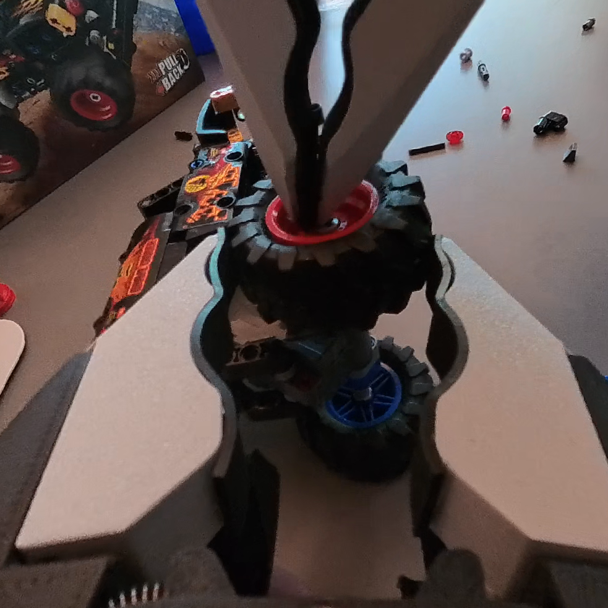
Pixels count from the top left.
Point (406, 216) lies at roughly 4.8 inches from the camera.
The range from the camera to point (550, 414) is 3.0 inches.
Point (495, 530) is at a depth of 2.5 inches.
